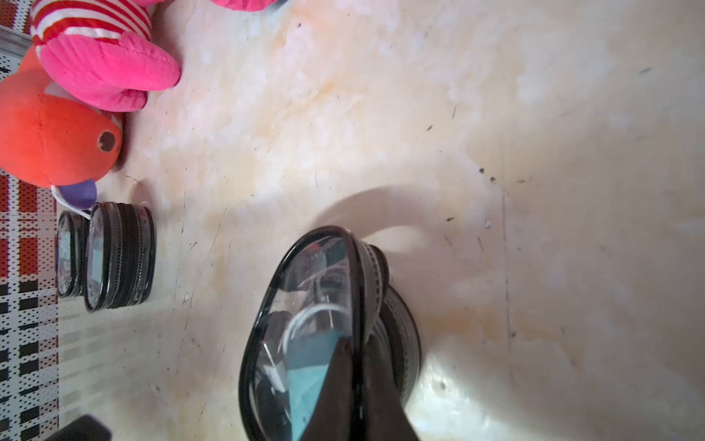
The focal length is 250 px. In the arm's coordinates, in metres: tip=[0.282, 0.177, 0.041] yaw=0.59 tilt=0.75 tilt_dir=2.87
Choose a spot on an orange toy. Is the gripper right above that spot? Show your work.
Orange toy: at (62, 138)
Going straight down, the gripper lands at: (392, 329)
Offset right in the image ~ -0.311 m
Offset up in the image ~ 0.130 m
Image right, in the arm's axes = (cos(yaw), sin(yaw)) = (cos(0.59), sin(0.59)) = (0.831, 0.556)
Image up, in the arm's axes = (-sin(yaw), cos(yaw)) = (-0.556, 0.831)
Move = offset right * image right + offset up * image up = -0.311 * (0.831, 0.556) + 0.130 * (-0.556, 0.831) = (-0.331, -0.065) m
New position = tip + move = (0.282, 0.177) + (-0.331, -0.065) = (-0.049, 0.112) m
Distance to move = sqrt((-0.331)**2 + (-0.065)**2) = 0.337 m
Lined up (within 0.02 m)? 0.337 >= 0.02, so no
